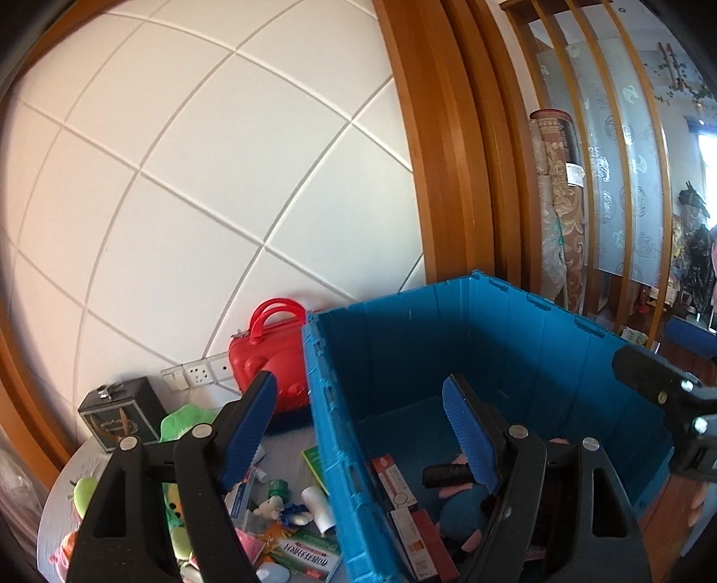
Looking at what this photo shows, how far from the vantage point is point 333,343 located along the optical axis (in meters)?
0.569

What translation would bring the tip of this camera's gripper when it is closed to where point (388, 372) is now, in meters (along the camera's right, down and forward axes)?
(0.071, 0.123, 0.482)

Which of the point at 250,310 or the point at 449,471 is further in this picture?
the point at 250,310

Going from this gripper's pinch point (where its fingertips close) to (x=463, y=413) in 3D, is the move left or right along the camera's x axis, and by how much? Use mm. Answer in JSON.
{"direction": "right", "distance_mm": 40}

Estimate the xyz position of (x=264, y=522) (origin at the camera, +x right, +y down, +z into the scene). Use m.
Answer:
(-0.170, 0.401, 0.363)

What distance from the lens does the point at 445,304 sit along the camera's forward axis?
60.8 centimetres

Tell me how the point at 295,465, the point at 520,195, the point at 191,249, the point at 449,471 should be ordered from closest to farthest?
the point at 449,471, the point at 295,465, the point at 191,249, the point at 520,195

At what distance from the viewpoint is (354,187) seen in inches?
27.82

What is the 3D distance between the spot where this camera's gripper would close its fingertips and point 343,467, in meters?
0.123

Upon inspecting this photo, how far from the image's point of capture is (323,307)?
776 mm

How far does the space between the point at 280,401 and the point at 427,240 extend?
0.576 m

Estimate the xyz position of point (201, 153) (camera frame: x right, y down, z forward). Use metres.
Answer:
(-0.394, -0.378, 0.539)

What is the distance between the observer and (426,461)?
0.469 metres

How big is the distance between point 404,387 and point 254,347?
0.365 meters

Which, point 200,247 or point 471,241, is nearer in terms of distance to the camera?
point 200,247

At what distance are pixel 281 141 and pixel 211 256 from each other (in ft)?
1.138

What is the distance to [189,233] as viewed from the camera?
1.932ft

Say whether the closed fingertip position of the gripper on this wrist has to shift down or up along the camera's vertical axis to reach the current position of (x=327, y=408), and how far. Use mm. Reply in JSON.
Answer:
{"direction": "down", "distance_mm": 75}

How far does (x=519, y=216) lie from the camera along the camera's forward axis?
750mm

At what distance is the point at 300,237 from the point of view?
697mm

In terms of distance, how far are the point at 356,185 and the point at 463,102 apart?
402mm

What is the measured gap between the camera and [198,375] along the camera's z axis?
0.681 meters

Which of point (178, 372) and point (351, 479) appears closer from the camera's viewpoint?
point (351, 479)

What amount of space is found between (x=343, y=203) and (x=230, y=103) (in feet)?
1.412

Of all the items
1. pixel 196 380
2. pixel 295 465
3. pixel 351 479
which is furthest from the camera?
pixel 196 380

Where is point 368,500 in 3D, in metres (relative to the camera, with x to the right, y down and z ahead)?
(0.008, 0.145, 0.165)

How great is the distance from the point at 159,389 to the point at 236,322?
346 millimetres
